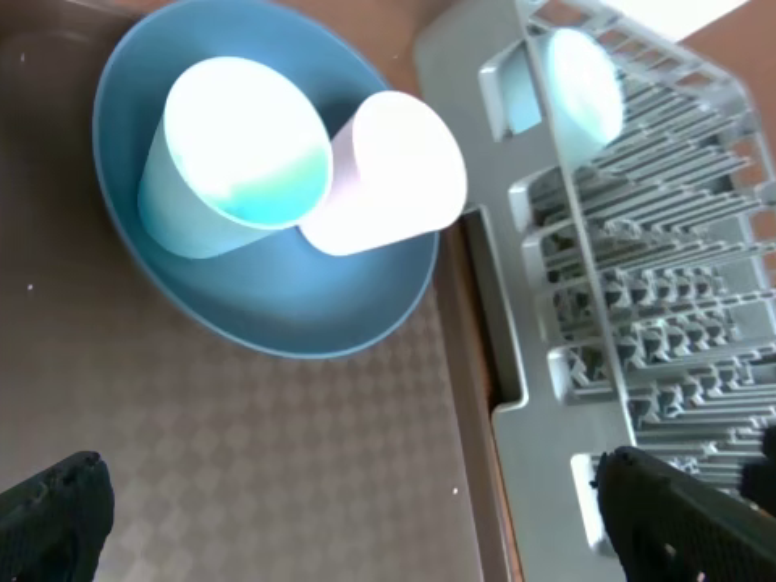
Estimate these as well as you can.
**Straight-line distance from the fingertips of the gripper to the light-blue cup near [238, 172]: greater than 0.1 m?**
Yep.

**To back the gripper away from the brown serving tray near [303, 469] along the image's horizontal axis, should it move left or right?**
right

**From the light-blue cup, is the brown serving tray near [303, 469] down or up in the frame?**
down

